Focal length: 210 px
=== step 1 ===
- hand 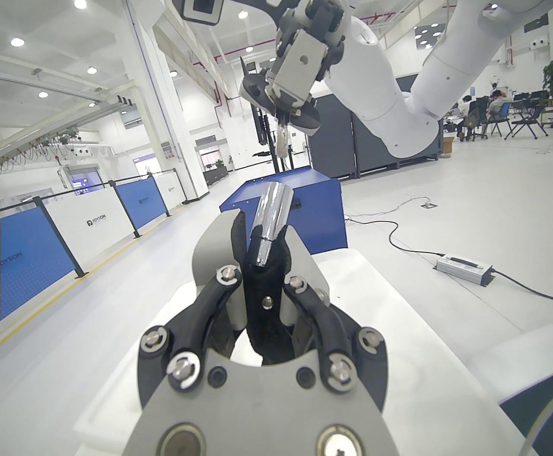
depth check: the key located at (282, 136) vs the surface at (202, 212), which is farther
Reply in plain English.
That's the surface at (202, 212).
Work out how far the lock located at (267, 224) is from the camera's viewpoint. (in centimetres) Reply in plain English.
Roughly 12.4 cm.
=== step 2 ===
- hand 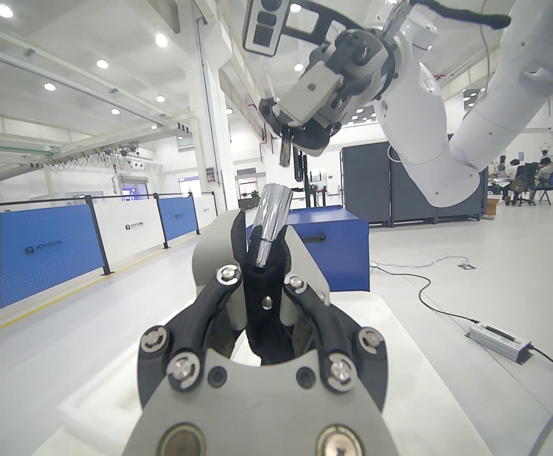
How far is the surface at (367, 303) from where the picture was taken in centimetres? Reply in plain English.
Estimated at 55.4 cm.
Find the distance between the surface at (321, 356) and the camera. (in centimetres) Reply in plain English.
I'd estimate 6.6 cm.
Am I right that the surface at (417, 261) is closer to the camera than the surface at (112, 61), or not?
Yes.
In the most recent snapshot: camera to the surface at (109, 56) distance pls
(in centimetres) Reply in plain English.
Approximately 369.6 cm.
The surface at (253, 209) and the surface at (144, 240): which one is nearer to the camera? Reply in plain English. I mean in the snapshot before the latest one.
Pretty sure it's the surface at (253, 209).
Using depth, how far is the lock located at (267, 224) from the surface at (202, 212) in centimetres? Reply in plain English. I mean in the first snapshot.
Somewhere around 494.8 cm.
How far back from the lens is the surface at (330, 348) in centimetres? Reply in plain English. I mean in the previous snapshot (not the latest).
About 6.4 cm.
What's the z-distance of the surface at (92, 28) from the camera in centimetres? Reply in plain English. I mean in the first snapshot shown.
Roughly 340.8 cm.
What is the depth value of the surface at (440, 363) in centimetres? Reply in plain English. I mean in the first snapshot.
The depth is 28.1 cm.
